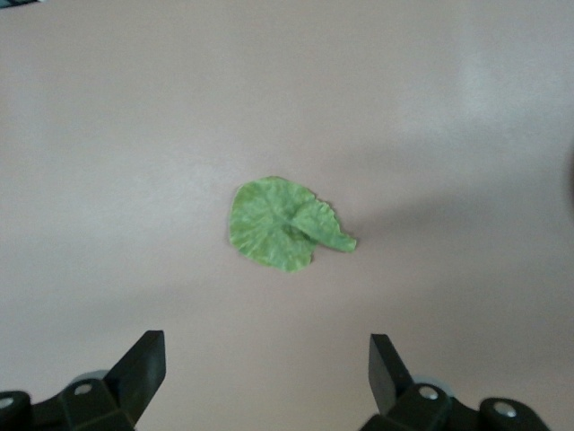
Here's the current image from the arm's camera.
### what depth is the leaf at (278,219) at
In cm, please.
39.3

### My hand camera: how far up or down to the leaf at (278,219) from my aim? In cm, please. Use signs: + is up.
4.2

